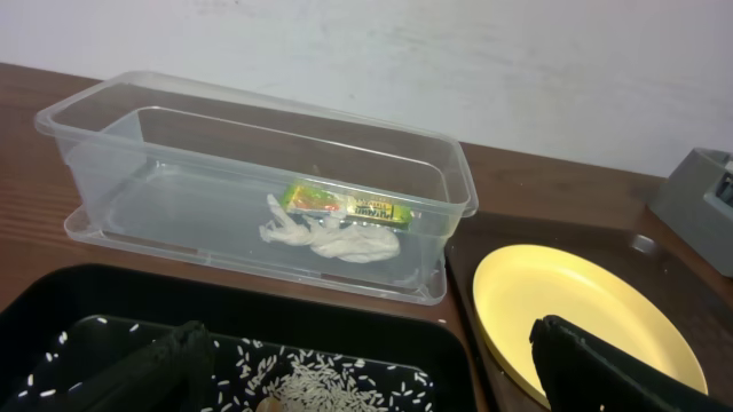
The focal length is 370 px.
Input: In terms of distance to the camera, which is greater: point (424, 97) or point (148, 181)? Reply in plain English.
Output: Point (424, 97) is farther.
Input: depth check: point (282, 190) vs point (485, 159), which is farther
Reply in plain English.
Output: Point (485, 159) is deeper.
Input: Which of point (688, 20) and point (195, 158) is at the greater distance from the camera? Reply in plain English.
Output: Point (688, 20).
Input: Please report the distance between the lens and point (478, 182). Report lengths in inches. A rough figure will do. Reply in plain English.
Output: 21 inches or so.
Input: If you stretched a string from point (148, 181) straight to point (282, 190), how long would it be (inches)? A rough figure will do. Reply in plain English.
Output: About 4 inches, straight-line.
